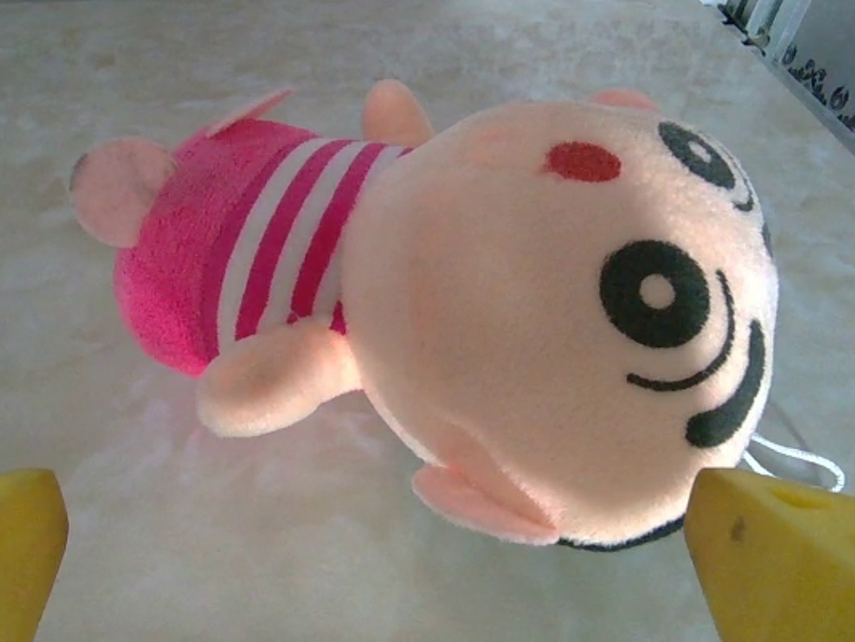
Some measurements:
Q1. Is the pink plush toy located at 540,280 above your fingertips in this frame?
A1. Yes.

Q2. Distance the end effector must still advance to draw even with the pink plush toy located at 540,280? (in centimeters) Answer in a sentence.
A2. Depth-wise, along the approach, the pink plush toy located at 540,280 lies in front of the fingers by 4.1 cm.

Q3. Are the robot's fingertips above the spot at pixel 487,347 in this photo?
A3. No.

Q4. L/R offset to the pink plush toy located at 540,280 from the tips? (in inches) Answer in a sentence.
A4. Centering the tool tip on the pink plush toy located at 540,280 calls for a sideways translation of 1.3 in to the right.

